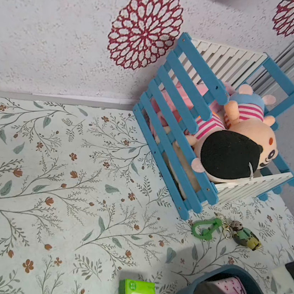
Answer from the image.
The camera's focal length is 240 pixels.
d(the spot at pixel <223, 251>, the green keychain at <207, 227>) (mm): 55
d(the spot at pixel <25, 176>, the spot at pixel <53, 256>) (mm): 144
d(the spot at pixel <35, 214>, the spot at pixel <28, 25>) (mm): 329
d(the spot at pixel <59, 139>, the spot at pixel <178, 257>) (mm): 329
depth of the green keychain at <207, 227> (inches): 22.2
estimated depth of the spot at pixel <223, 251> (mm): 551
